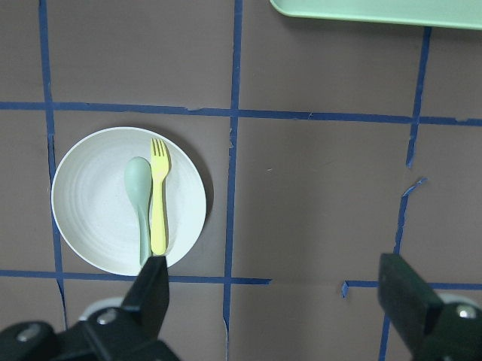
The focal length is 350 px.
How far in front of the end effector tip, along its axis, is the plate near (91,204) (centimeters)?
30.5 centimeters
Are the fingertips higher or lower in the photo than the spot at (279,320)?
higher
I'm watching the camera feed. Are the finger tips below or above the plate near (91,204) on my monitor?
below
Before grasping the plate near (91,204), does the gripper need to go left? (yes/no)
yes
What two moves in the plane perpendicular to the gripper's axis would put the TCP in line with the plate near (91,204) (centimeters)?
22.9 centimeters left; 6.0 centimeters down
